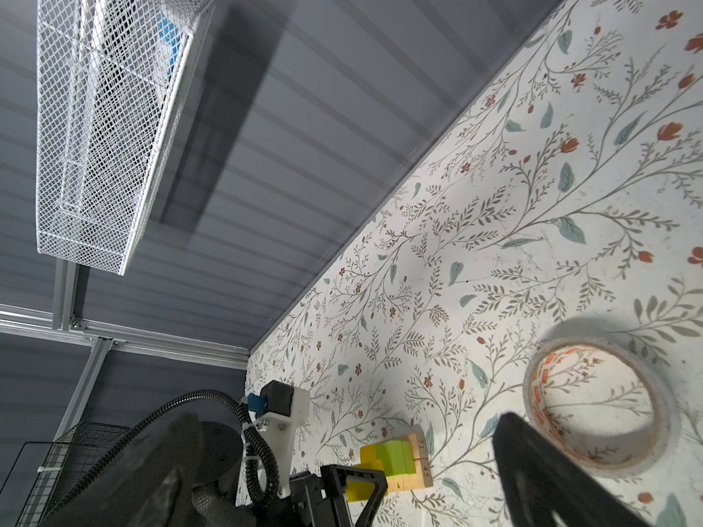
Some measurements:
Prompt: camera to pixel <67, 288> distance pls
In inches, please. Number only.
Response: 25.0

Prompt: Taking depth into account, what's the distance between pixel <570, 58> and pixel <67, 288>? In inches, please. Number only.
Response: 37.1

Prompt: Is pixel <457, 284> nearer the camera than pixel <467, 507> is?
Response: no

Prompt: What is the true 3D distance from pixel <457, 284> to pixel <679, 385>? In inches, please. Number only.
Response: 7.9

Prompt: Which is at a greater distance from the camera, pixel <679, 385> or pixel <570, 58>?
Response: pixel <570, 58>

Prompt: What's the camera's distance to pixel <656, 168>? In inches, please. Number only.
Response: 9.9

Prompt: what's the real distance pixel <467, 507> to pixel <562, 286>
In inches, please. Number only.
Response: 8.7

